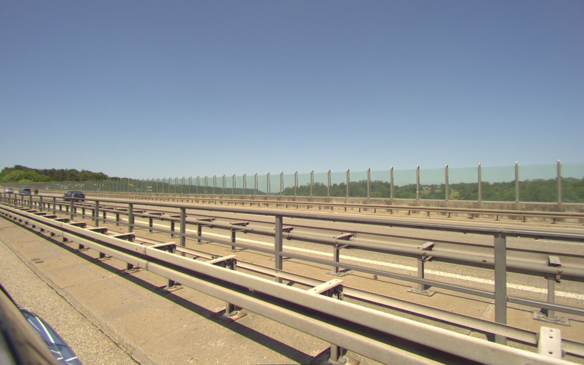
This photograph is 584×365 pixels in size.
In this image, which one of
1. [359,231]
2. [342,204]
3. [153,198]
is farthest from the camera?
[153,198]

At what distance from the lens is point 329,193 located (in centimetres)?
2816

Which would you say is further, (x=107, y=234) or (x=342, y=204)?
(x=342, y=204)

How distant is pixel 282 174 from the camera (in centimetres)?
3224

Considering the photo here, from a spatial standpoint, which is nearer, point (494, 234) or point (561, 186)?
point (494, 234)

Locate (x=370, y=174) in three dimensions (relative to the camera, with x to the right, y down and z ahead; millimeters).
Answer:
(6913, -582, 25328)

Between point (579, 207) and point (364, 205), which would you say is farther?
point (364, 205)

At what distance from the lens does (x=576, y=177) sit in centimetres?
1710

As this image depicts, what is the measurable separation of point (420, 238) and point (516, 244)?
272cm

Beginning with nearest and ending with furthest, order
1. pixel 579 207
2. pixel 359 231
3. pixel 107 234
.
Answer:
pixel 107 234 → pixel 359 231 → pixel 579 207

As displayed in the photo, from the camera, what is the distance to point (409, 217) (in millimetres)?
21718

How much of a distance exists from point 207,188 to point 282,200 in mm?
14323

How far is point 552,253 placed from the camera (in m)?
8.07

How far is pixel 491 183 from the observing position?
1991 cm

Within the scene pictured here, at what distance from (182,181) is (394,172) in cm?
3202

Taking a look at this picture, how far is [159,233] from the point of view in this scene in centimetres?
966

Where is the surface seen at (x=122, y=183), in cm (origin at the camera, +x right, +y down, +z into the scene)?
(-3330, 43, 6115)

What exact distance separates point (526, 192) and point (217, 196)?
103ft

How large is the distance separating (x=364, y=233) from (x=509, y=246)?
461 cm

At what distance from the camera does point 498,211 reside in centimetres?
1840

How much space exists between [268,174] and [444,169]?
17.7m

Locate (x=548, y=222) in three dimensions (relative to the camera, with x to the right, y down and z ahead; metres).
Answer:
(15.02, 2.31, 17.47)

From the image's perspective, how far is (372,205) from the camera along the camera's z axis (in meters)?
25.0
